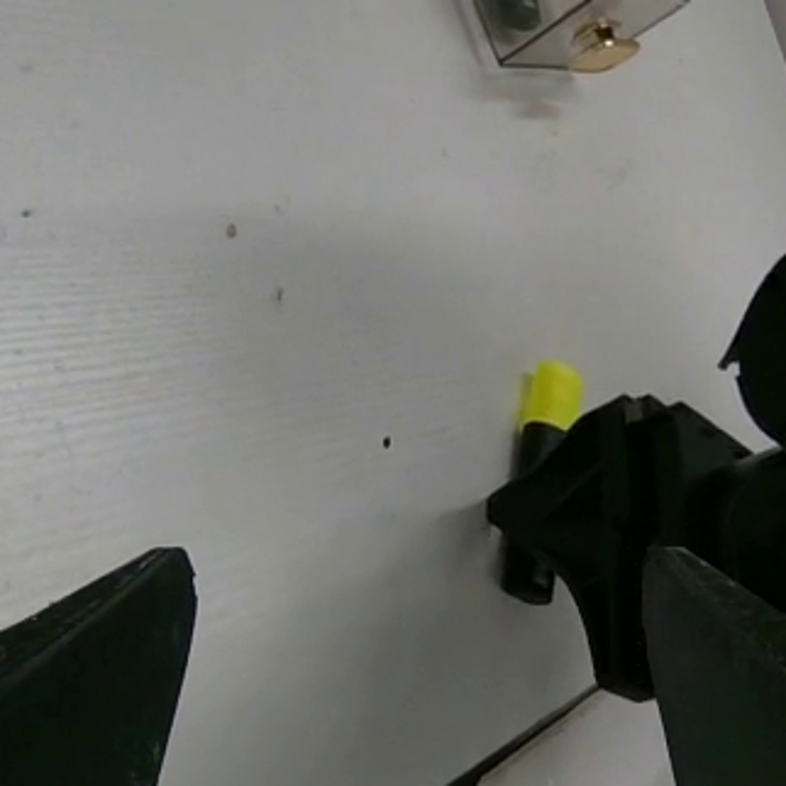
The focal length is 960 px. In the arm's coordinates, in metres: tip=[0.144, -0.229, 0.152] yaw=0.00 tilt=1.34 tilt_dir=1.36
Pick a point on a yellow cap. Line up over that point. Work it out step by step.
Yellow cap: pixel (552, 401)
Going straight down, the gripper lands at: (44, 676)
Error right in the image ≈ 0.189 m
Error up in the image ≈ 0.132 m
Image right, in the arm's axes = (cos(yaw), sin(yaw)) = (cos(0.00), sin(0.00)) = (1.000, 0.000)
Image up, in the arm's axes = (-sin(yaw), cos(yaw)) = (0.000, 1.000)
Move = error right × image right + error up × image up = 0.189 × (1.000, 0.000) + 0.132 × (0.000, 1.000) = (0.189, 0.132) m
New position = tip + move = (0.144, -0.229) + (0.189, 0.132) = (0.333, -0.097) m
Distance to move = √(0.189² + 0.132²) = 0.231 m
Lined up already (within 0.02 m)? 0.231 ≥ 0.02, so no
